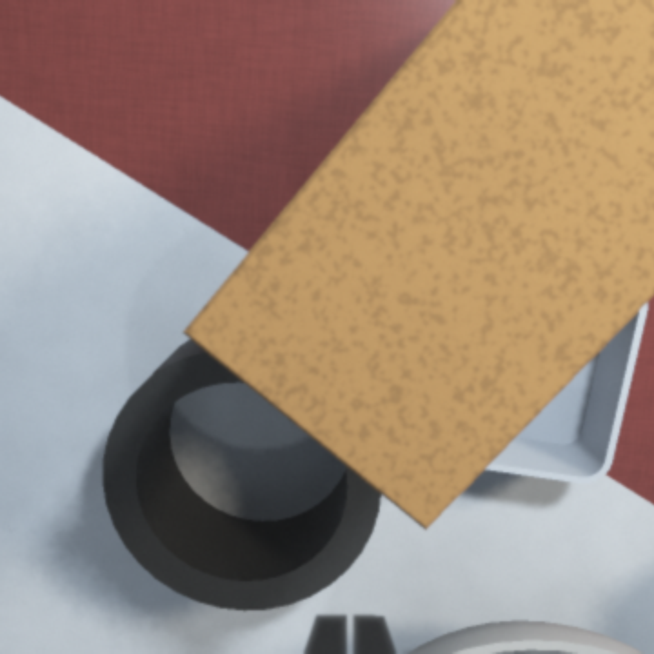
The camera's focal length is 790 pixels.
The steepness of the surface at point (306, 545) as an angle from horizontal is 90 deg.
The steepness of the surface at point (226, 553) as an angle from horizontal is 90 deg.
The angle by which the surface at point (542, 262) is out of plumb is 90 deg.
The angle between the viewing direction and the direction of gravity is 13 deg.
